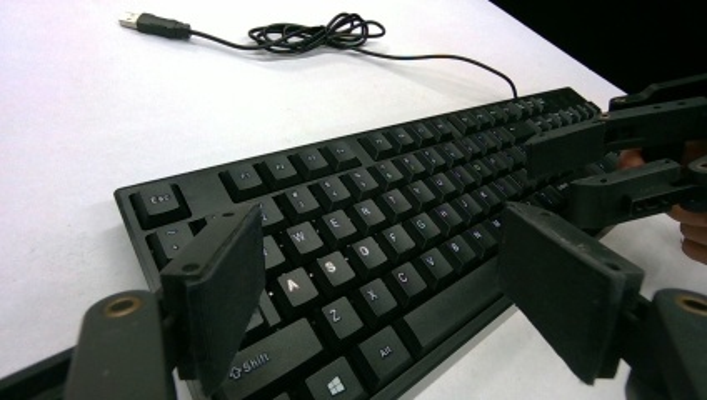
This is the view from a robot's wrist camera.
The photo places the surface at 457,247 at a depth of 18.5 centimetres.
From the camera's viewpoint, the closer of the surface at 259,80 and the surface at 379,179 is the surface at 379,179.
In camera coordinates, the surface at 219,29 has a depth of 29.4 centimetres.
